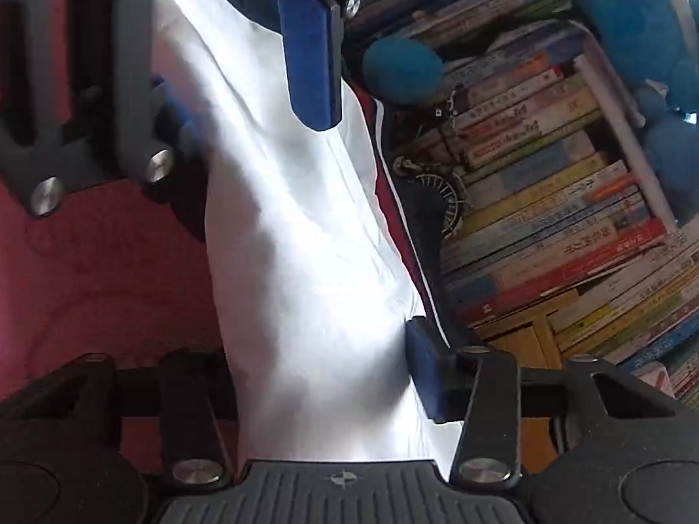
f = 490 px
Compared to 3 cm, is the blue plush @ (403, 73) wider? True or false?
True

